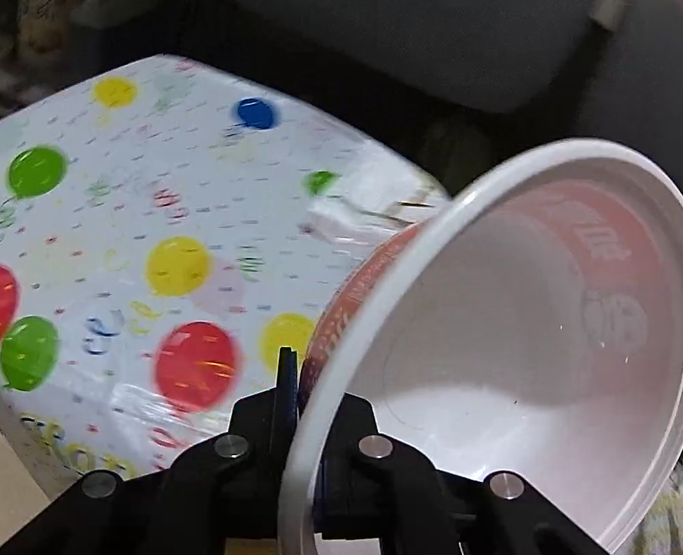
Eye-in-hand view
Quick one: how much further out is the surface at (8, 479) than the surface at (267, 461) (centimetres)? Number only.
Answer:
35.0
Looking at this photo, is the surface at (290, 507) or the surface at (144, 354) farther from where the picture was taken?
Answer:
surface at (144, 354)
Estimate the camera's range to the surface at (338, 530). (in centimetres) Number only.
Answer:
6.9
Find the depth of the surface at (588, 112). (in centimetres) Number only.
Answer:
37.3
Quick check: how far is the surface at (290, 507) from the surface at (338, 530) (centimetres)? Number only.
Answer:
1.0
